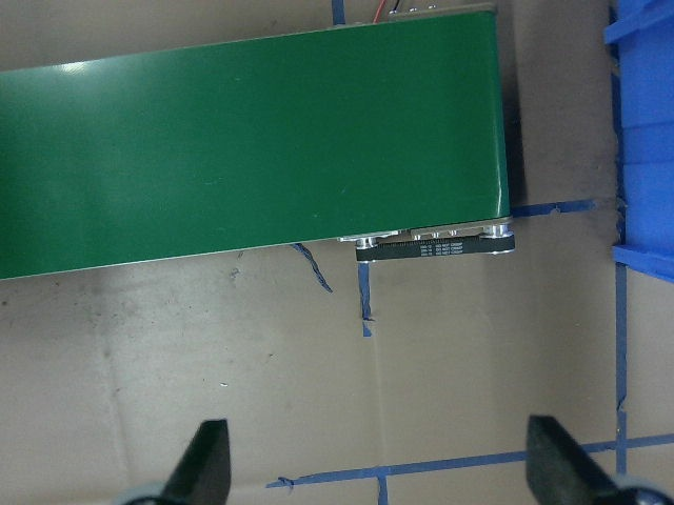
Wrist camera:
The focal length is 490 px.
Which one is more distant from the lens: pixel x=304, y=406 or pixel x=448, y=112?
pixel x=304, y=406

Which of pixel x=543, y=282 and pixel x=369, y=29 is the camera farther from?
pixel x=543, y=282

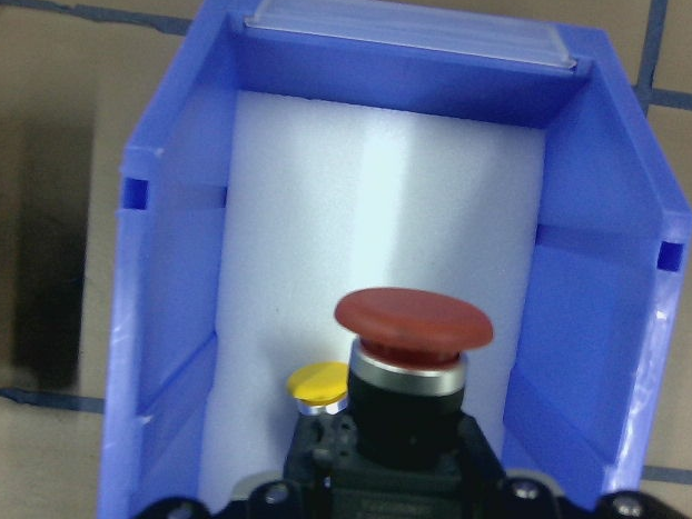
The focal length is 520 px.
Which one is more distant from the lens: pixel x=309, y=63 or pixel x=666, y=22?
pixel x=666, y=22

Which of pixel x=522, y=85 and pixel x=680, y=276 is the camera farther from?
pixel x=522, y=85

